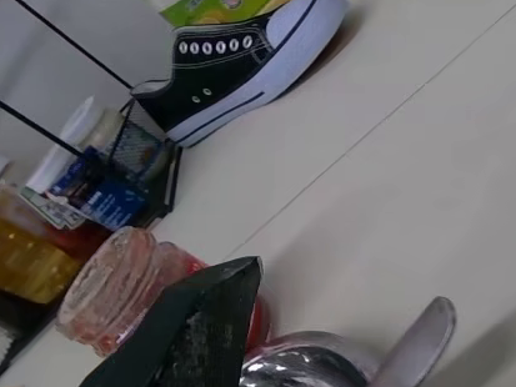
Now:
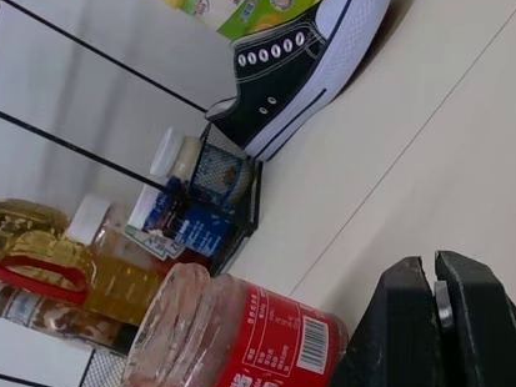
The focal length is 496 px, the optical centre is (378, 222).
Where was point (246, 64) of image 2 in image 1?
[187, 52]
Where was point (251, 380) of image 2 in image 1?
hidden
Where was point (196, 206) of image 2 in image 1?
[111, 180]
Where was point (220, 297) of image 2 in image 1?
[166, 261]
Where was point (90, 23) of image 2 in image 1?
out of view
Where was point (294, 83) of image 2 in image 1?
[233, 80]
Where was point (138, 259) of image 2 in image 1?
[29, 224]
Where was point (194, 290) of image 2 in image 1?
[144, 251]
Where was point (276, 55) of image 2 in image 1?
[220, 51]
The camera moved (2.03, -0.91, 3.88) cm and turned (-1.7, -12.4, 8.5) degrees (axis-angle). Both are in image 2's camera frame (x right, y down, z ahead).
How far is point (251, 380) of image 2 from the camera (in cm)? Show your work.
In image 1: hidden, so can't triangulate
Depth: about 18.7 cm
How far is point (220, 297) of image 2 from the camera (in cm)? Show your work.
In image 1: (166, 261)
Lens distortion: small
Corrected for the turn = (166, 261) rotated by (1.7, 12.4, -8.5) degrees = (290, 265)
Disparity in x = 290 - 220 = 70 px
Pixels from centre = 290 - 378 = -88 px
Depth = (focal length * move right - pixels from centre * move ahead) / disparity = (496 * 2.03 - (-88) * 3.88) / 70 = (1006.88 - (-341.44)) / 70 = 1348.32 / 70 = 19.3 cm
